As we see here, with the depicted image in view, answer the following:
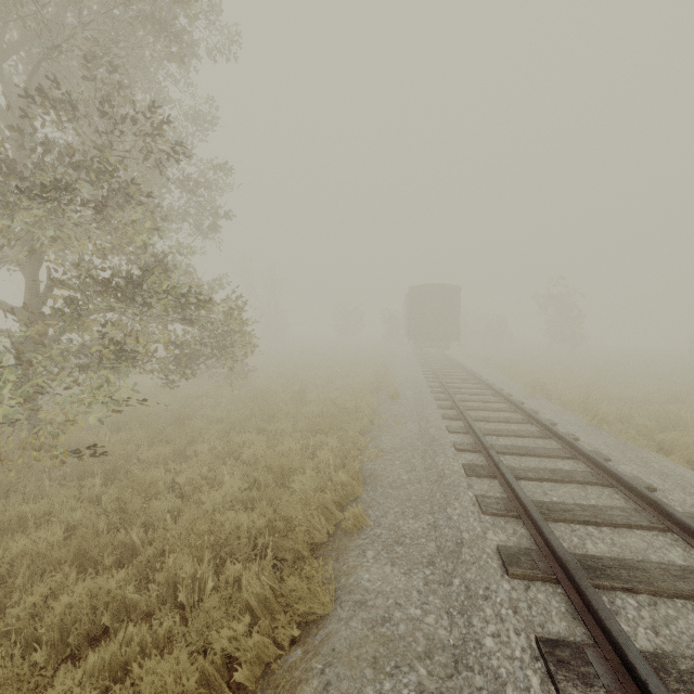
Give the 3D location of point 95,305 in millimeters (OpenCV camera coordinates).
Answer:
(-3668, -610, 5070)

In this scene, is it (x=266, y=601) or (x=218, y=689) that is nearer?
(x=218, y=689)

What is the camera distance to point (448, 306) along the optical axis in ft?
77.1

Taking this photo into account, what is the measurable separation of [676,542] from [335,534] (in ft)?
12.1

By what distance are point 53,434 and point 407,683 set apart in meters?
4.73

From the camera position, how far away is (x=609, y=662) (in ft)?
7.43

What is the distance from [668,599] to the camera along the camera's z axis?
2.89 metres

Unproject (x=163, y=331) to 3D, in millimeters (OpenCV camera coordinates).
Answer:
(-2893, -247, 5461)

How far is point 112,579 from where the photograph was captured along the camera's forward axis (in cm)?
323

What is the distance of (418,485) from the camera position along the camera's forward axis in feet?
17.1

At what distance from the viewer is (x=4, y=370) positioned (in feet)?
13.7

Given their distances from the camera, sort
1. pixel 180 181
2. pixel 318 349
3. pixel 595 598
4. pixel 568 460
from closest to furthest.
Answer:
pixel 595 598
pixel 568 460
pixel 180 181
pixel 318 349

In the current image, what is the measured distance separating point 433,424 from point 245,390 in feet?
25.1

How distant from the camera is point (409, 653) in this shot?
2.55 meters

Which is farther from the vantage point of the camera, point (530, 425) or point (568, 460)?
point (530, 425)

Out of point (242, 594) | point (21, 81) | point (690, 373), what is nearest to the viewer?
point (242, 594)

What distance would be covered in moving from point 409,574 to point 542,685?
1.33m

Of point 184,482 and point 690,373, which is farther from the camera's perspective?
point 690,373

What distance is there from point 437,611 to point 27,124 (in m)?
10.8

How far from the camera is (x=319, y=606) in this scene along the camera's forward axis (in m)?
2.99

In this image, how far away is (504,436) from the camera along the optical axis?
701 cm

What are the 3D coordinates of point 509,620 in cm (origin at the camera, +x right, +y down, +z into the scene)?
(124, 210, 266)
